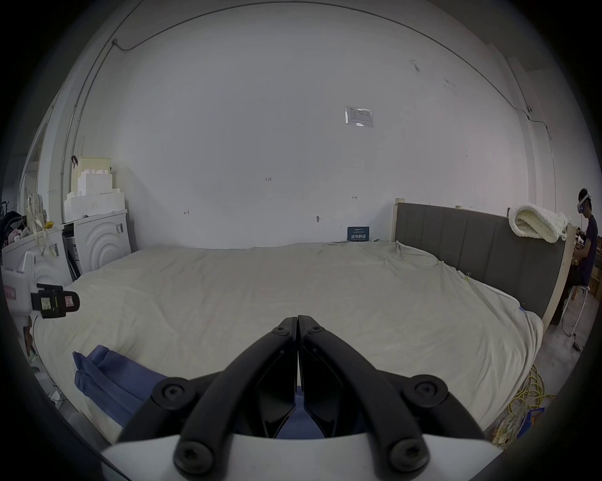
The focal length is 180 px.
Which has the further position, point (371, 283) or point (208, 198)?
point (208, 198)

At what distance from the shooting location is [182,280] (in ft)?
2.131

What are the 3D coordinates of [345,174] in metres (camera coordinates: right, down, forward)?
(0.313, -0.478, 1.193)

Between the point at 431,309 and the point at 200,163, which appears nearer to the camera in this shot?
the point at 431,309

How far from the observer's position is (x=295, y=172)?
1.169 m

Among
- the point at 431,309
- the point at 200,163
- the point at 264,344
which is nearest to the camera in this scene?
the point at 264,344

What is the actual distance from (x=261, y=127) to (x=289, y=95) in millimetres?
336

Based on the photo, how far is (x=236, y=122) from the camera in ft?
3.427

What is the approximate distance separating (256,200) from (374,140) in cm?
99.6

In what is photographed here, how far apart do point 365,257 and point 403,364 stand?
0.664m

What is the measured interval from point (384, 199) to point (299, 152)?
2.381 feet

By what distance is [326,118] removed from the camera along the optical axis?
108.5 centimetres

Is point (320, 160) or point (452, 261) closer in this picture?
point (452, 261)

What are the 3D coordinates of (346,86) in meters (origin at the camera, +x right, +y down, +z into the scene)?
(0.352, -1.209, 1.018)

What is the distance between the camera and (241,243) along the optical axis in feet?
4.100

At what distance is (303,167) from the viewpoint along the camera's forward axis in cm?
116.4

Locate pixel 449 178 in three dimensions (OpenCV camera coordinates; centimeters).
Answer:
(141.8, -59.7, 124.4)

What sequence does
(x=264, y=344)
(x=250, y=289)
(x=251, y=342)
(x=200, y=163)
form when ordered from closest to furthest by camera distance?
(x=264, y=344), (x=251, y=342), (x=250, y=289), (x=200, y=163)

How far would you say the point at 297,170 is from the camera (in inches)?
45.93

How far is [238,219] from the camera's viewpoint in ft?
3.969

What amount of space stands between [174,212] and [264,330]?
1.249 m

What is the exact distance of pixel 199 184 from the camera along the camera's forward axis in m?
1.128

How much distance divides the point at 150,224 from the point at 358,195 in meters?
1.711
